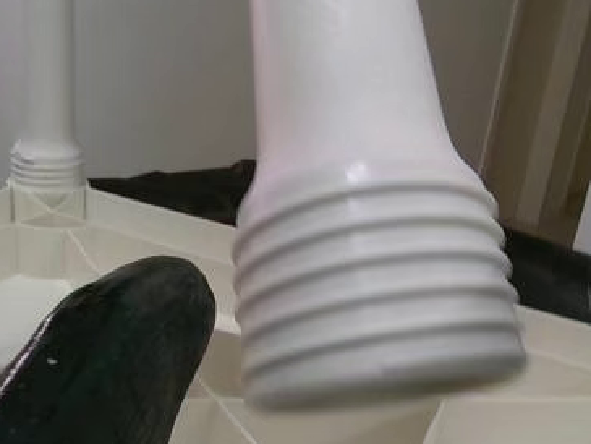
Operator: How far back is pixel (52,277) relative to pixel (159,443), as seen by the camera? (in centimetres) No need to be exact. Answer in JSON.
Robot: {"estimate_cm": 36}
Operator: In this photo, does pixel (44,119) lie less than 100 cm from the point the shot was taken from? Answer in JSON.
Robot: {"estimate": true}
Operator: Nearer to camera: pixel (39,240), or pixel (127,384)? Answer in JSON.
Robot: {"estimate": "pixel (127,384)"}
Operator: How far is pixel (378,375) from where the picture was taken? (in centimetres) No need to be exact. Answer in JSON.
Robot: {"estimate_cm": 8}
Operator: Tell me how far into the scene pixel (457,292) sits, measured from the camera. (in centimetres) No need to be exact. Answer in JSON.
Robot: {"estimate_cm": 8}
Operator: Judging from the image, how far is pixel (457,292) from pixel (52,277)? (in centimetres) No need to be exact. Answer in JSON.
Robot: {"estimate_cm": 41}
